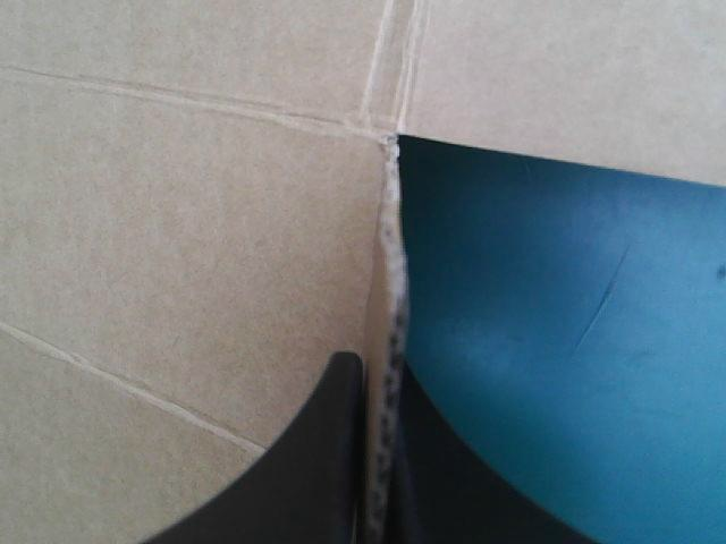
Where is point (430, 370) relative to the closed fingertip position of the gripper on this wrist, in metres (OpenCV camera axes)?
(0.027, 0.020, 0.111)

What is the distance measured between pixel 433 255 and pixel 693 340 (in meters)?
0.099

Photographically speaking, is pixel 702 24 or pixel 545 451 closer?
pixel 702 24

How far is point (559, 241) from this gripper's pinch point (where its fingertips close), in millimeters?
122

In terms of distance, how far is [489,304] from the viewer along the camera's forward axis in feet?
0.733

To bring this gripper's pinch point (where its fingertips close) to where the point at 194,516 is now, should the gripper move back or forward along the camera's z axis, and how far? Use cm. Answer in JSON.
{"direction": "back", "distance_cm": 5.9}

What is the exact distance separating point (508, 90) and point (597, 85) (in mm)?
31

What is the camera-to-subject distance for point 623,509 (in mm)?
220

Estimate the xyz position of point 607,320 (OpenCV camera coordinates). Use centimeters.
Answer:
(9.3, 2.8, 21.3)

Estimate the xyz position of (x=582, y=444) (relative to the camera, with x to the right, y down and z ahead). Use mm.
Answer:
(86, 78, 221)

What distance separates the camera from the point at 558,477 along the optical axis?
224mm

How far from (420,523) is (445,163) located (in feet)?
0.567

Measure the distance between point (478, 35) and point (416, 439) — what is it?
0.558 feet

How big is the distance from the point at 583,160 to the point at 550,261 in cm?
3.9

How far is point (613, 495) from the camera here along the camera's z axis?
220 millimetres

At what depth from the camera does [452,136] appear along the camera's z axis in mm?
218

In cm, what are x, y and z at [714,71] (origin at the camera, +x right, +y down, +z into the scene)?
(12.0, -5.9, 19.3)

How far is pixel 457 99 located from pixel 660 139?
0.073 m

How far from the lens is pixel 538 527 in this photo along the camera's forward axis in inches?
2.46

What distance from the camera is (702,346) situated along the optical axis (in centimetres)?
20.5

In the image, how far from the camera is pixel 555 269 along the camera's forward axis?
215 mm

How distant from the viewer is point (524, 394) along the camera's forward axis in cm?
22.4

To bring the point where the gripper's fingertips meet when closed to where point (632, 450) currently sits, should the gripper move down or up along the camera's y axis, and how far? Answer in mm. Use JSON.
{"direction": "down", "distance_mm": 46}
